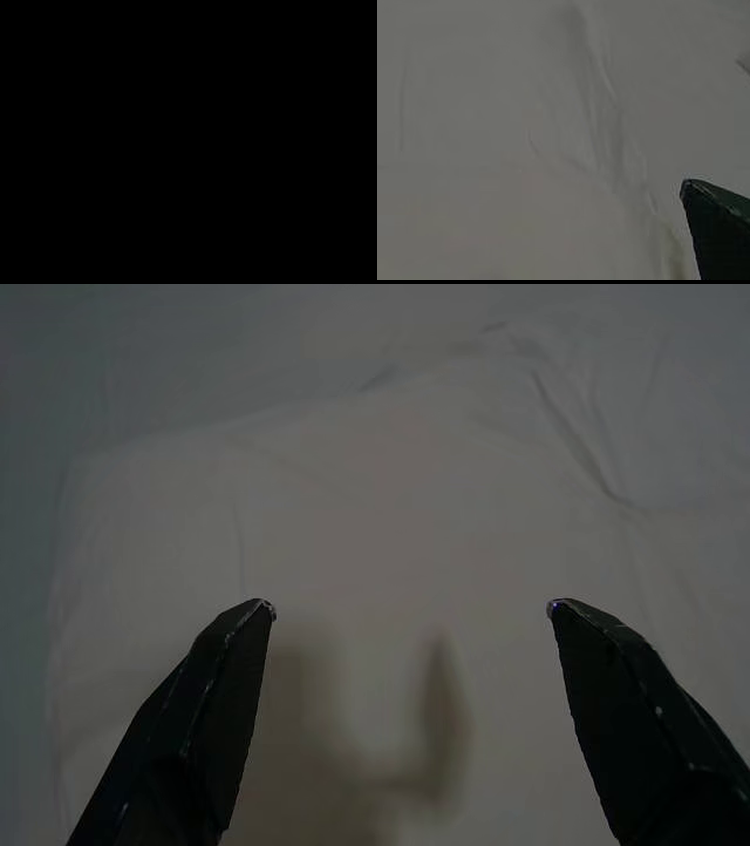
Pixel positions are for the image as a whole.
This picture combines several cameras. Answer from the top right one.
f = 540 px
1. Along the viewing direction, how far away is the pillow @ <453, 77> in m?
I'd say 0.344 m.
2. Estimate how far from the lens the spot at <636, 238> is. (Unit: m)
Estimated at 0.327 m.
3. From the camera, how far is the spot at <547, 13> in m?
The depth is 0.415 m.
